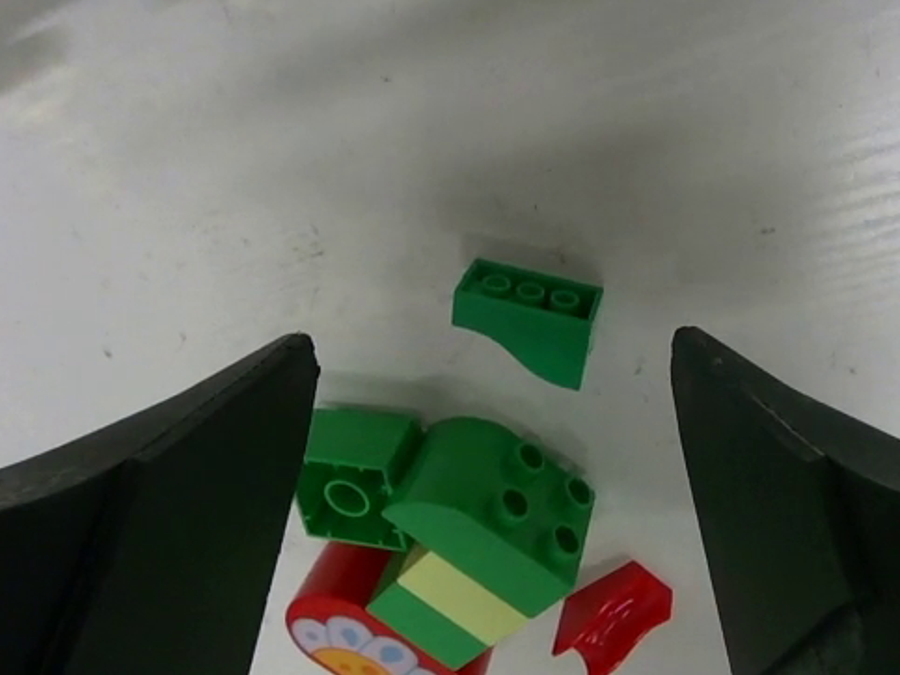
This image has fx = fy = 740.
Question: Rejecting the object shown lower in the frame, which of the chunky red lego at (608, 618) or the green curved brick at (537, 316) would be chosen?
Answer: The green curved brick

Question: Suppose a robot must pull the chunky red lego at (608, 618), not push it, so it lines up with the image centre. Which side of the chunky red lego at (608, 618) should the gripper hold, right or left?
Answer: Left

